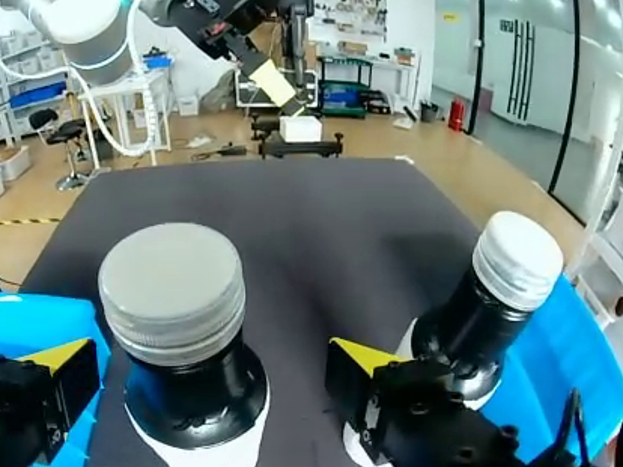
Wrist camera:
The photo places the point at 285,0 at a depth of 1.88 metres.
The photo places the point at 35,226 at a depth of 1.43 metres.
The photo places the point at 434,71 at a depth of 4.17 metres.
